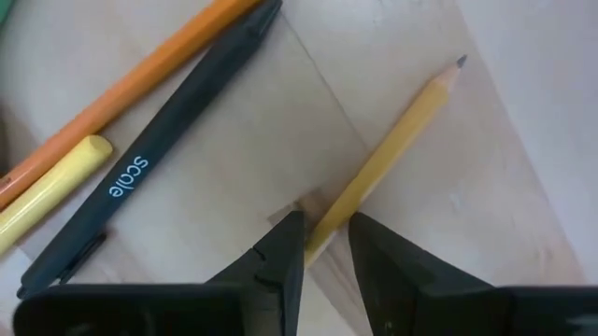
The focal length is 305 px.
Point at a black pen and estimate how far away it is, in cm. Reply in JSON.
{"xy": [140, 161], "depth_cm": 10.1}
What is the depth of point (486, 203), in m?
0.11
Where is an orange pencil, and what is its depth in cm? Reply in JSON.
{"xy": [131, 88], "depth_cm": 9.8}
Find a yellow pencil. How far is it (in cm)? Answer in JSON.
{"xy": [388, 153], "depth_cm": 10.4}
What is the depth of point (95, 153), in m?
0.10
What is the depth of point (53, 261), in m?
0.11
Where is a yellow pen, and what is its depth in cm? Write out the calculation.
Pixel: (52, 182)
Endpoints: (38, 180), (58, 203)
Size in the image = √((58 - 38)² + (203 - 180)²) = 30 px
True size ≈ 1.0 cm
Depth = focal length · true size / size in the image = 305 · 1.0 / 30 = 10.2 cm
